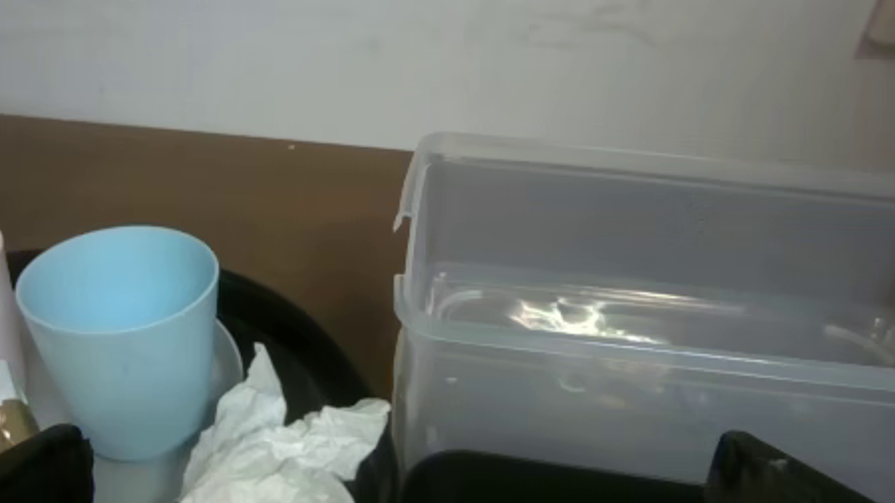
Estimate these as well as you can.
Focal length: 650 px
If you were moving the blue cup instead, would you move it left or right, as the camera sees it, to put it dead centre? right
In the camera's view, which way, right or left, should the blue cup be pushed to move it toward the gripper? right
